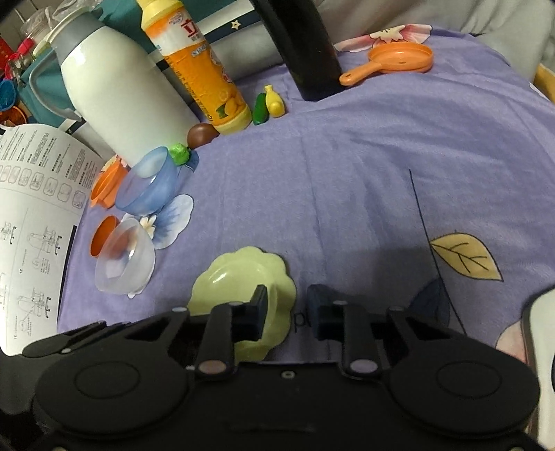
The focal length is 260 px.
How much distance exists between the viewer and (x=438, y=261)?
0.144 m

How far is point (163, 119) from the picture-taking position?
1.070ft

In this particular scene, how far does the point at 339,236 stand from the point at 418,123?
0.455 ft

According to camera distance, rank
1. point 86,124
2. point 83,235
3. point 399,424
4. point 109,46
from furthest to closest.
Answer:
point 86,124 → point 83,235 → point 109,46 → point 399,424

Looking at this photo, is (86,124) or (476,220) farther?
(86,124)

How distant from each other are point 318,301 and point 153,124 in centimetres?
34.9

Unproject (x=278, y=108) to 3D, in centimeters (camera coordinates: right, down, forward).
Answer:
(-1.1, -14.6, 28.9)

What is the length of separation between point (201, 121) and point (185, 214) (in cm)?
20.4

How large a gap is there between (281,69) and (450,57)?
0.270 metres

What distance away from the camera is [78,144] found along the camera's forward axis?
1.517 feet

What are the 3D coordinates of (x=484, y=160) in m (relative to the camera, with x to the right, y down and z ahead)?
(0.163, -0.057, 0.161)

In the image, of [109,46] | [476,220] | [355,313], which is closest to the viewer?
[355,313]

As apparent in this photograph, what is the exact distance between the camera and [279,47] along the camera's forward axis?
251 millimetres

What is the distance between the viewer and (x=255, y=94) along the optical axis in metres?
0.362

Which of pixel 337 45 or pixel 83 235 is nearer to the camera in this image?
pixel 337 45

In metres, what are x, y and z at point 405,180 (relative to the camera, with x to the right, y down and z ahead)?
(0.093, -0.038, 0.185)

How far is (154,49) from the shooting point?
1.083 feet

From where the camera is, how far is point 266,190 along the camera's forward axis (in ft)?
0.796

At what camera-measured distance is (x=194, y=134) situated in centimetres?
33.9

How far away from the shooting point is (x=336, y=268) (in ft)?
0.568

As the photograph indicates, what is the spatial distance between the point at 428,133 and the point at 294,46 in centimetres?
17.5

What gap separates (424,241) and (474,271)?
41mm

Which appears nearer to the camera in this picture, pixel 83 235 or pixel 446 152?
pixel 446 152
